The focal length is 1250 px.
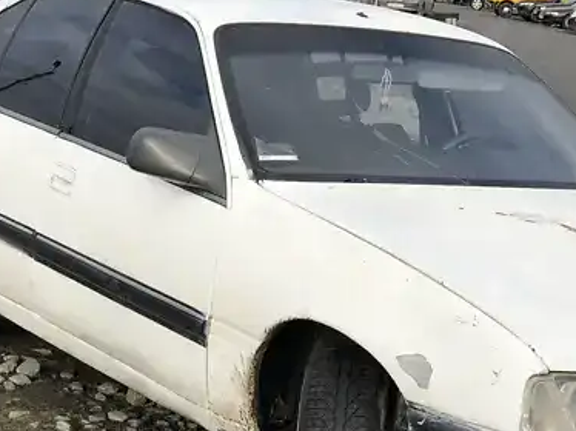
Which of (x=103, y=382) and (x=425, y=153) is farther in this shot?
(x=103, y=382)

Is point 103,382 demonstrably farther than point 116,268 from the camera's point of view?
Yes

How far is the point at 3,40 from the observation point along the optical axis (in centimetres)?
500

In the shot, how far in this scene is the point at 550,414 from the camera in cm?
282

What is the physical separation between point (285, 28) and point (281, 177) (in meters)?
0.80

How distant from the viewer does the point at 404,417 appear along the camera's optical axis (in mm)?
3030

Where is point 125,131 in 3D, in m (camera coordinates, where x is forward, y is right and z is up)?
(4.20, -0.54, 0.28)

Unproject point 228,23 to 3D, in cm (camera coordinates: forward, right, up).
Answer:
(419, -19, 64)

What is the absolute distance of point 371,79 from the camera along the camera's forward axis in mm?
4227

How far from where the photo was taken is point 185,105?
4044 millimetres

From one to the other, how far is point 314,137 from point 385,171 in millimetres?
247

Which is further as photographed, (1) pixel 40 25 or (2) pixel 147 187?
(1) pixel 40 25

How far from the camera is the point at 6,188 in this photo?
457 centimetres

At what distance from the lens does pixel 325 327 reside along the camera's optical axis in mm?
3276

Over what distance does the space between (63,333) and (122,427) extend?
0.41m

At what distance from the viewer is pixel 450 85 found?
443 cm

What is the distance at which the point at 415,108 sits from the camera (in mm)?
4235

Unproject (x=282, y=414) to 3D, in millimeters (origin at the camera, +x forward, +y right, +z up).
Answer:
(3576, -14, -568)

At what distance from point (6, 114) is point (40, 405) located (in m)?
1.07

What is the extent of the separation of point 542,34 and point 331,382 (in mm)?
42147

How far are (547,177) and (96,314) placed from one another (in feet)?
5.11
